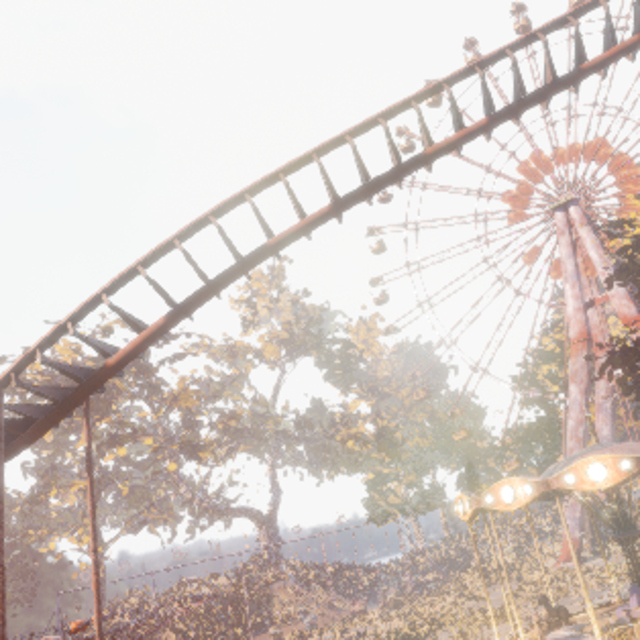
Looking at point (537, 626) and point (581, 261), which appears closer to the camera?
point (537, 626)

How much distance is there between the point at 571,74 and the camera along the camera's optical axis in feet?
50.8

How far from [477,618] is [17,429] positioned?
22961 mm

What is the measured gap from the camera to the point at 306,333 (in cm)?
6949

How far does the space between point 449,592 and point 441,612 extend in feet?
18.6

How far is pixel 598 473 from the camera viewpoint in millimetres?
12733

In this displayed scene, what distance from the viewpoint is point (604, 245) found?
1954 inches

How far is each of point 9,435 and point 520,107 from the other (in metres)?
15.3

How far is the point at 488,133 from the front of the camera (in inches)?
654

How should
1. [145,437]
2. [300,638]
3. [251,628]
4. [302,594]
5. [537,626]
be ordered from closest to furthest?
[537,626] → [300,638] → [251,628] → [302,594] → [145,437]

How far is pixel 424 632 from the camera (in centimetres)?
3058

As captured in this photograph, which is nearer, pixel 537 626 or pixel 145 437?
pixel 537 626

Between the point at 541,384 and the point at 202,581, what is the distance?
36.4m

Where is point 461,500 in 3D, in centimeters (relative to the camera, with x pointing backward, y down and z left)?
(-1567, 432, -350)

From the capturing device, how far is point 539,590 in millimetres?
36118

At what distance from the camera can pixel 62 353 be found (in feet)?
169

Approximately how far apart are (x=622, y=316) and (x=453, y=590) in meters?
23.1

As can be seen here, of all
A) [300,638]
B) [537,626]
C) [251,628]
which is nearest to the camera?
[537,626]

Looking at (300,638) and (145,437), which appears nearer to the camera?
(300,638)

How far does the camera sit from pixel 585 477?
12877mm

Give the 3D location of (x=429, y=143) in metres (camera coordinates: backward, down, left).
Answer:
(-15.61, -4.35, -2.74)

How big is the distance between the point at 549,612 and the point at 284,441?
51.6 m

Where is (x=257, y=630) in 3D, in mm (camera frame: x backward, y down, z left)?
(-51817, 23658, 4397)
